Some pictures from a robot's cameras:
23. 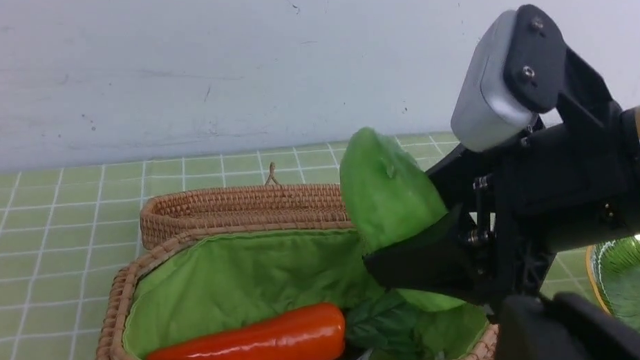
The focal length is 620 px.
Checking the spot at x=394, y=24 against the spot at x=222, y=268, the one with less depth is the spot at x=222, y=268.
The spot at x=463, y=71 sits 811 millimeters from the camera.
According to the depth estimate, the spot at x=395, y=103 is 811 millimeters from the camera.
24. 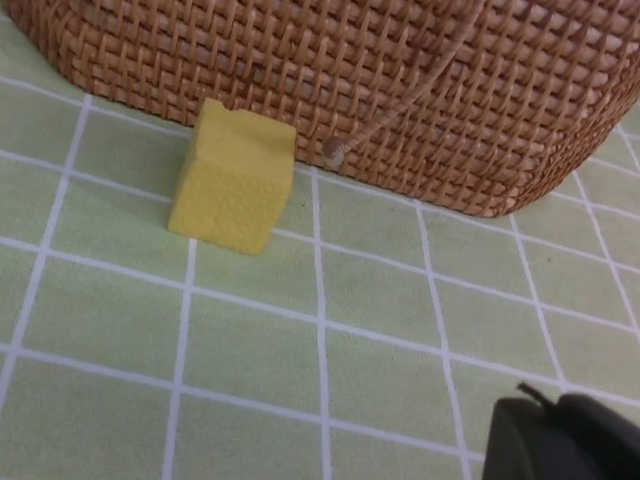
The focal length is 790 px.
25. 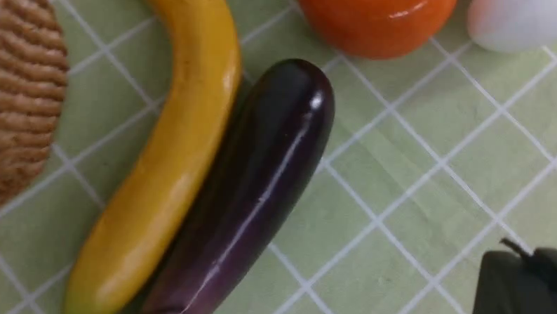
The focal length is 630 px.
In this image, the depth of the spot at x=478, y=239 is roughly 325 millimeters.
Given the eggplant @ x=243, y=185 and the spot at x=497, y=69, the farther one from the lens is the spot at x=497, y=69.
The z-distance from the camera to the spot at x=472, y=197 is 333 millimeters.
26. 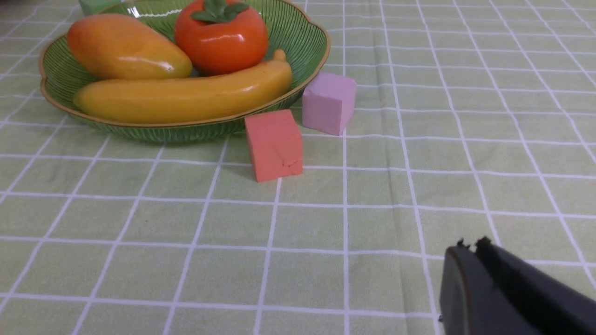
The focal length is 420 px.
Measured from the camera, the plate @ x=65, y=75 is 361 millimeters away.
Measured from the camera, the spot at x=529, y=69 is 422 millimeters away.
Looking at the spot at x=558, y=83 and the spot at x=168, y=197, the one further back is the spot at x=558, y=83.
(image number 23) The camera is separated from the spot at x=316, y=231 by 485 millimeters.
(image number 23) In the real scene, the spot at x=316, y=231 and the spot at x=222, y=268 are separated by 77 millimeters, point to point.
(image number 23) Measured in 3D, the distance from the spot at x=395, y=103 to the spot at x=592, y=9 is 273 millimeters.
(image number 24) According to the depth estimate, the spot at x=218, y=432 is 221 millimeters from the camera.
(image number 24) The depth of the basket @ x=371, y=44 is 282 millimeters.
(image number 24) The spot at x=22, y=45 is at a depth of 300 millimeters.
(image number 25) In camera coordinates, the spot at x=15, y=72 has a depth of 222 millimeters.
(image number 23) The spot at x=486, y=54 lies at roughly 248 millimeters from the camera.
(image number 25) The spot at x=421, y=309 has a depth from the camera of 308 millimeters.
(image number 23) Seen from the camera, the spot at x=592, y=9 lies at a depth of 806 millimeters.
